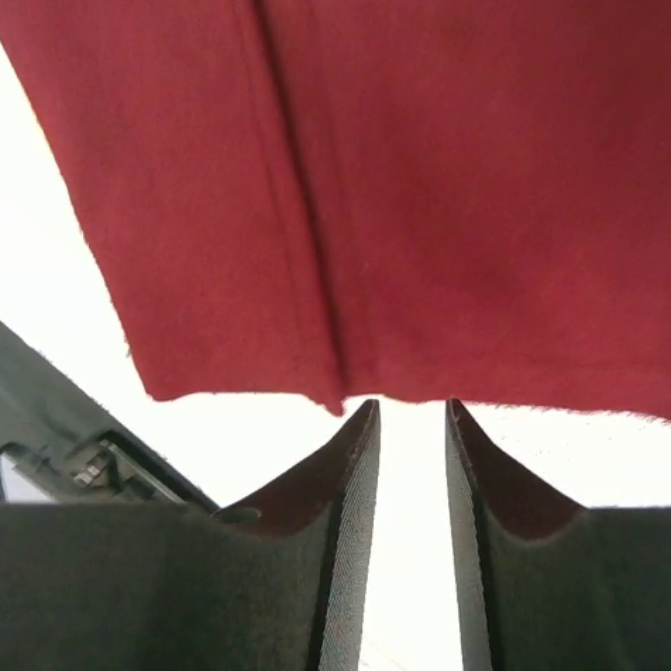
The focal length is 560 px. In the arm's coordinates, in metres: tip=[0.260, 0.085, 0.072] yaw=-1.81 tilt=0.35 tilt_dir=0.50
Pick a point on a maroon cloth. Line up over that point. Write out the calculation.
Maroon cloth: at (474, 198)
Going straight down, the gripper lands at: (454, 296)
Offset right in the image ≈ 0.004 m
Offset up in the image ≈ 0.037 m
Image right, in the arm's axes = (cos(yaw), sin(yaw)) = (cos(-1.81), sin(-1.81)) = (-0.237, -0.972)
Image up, in the arm's axes = (-sin(yaw), cos(yaw)) = (0.972, -0.237)
Move = offset right × image right + offset up × image up = 0.004 × (-0.237, -0.972) + 0.037 × (0.972, -0.237) = (0.035, -0.013) m
Target = tip + move = (0.260, 0.085) + (0.035, -0.013) = (0.295, 0.072) m
Length of the move = √(0.035² + (-0.013)²) = 0.037 m
Lined up already (within 0.02 m)? 0.037 ≥ 0.02, so no
